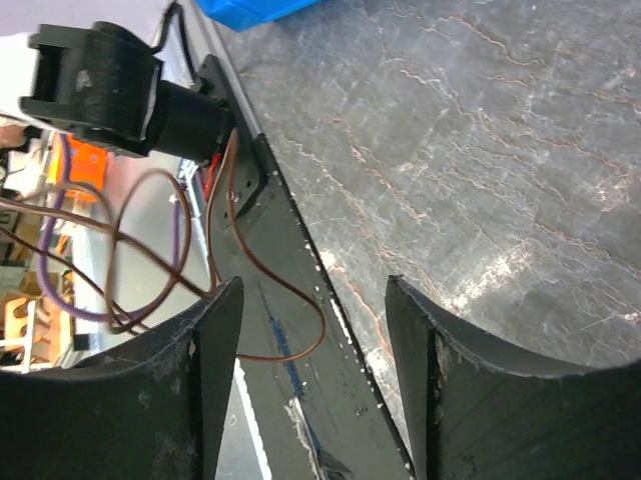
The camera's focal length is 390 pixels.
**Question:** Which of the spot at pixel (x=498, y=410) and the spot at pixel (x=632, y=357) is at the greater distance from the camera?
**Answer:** The spot at pixel (x=632, y=357)

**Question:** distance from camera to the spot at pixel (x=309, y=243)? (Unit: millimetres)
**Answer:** 277 millimetres

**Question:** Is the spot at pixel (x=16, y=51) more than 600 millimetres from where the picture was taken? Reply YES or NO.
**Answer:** NO

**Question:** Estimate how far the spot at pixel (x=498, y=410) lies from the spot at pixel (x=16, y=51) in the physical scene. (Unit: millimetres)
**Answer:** 361 millimetres

